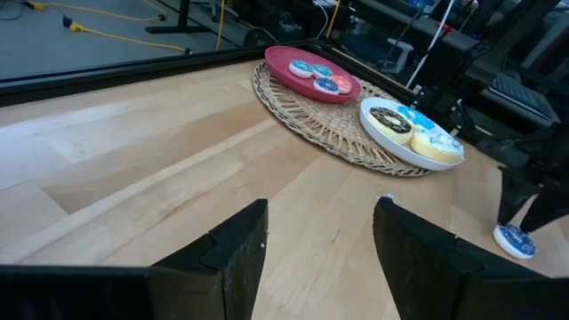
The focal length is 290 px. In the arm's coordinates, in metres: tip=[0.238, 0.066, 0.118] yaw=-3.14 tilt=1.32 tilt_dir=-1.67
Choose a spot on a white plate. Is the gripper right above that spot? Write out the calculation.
White plate: at (390, 146)
Where the gripper would land: below the picture
Offset right in the picture ≈ 0.194 m
Offset up in the picture ≈ 0.300 m
Picture right, in the arm's axes = (cos(yaw), sin(yaw)) = (cos(-3.14), sin(-3.14)) = (-1.000, -0.002)
Picture up, in the arm's axes = (-sin(yaw), cos(yaw)) = (0.002, -1.000)
Move = offset right × picture right + offset up × picture up = 0.194 × (-1.000, -0.002) + 0.300 × (0.002, -1.000) = (-0.193, -0.300) m
New position = tip + move = (0.238, 0.066) + (-0.193, -0.300) = (0.045, -0.234) m
Length of the move = √((-0.193)² + (-0.300)²) = 0.357 m
Lined up (within 0.02 m)? 0.357 ≥ 0.02, so no
